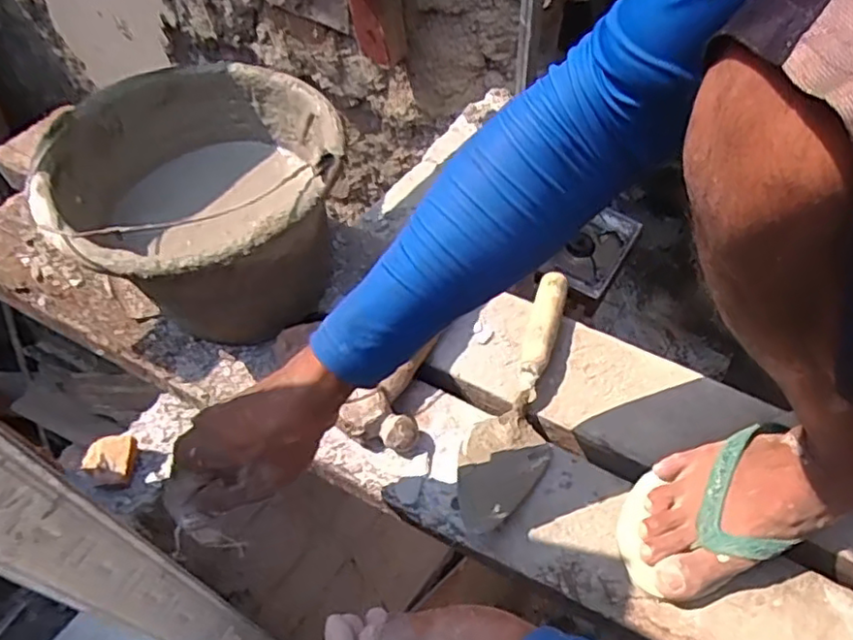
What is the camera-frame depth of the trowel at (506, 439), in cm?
58.9
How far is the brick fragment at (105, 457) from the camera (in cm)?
58.4
